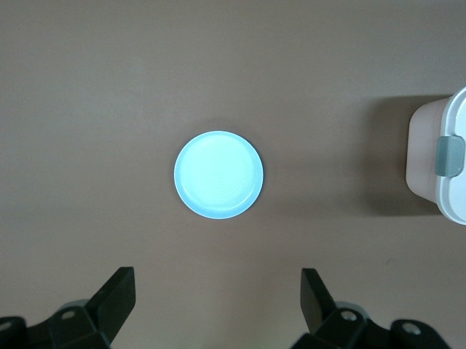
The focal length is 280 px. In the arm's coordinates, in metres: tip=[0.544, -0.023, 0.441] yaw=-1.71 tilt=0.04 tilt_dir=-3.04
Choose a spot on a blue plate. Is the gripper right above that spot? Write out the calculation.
Blue plate: pixel (218, 174)
Spot straight below the gripper: (228, 181)
Offset right in the picture ≈ -0.021 m
Offset up in the picture ≈ 0.014 m
Picture right, in the arm's axes = (cos(yaw), sin(yaw)) = (cos(-1.71), sin(-1.71)) = (-0.139, -0.990)
Picture up, in the arm's axes = (-sin(yaw), cos(yaw)) = (0.990, -0.139)
Move = offset right * picture right + offset up * picture up = -0.021 * (-0.139, -0.990) + 0.014 * (0.990, -0.139) = (0.017, 0.019) m
Target = tip + move = (0.544, -0.023) + (0.017, 0.019) = (0.561, -0.004) m
Distance to move = sqrt(0.017^2 + 0.019^2) = 0.025 m
Lined up (within 0.02 m)? 0.025 >= 0.02, so no
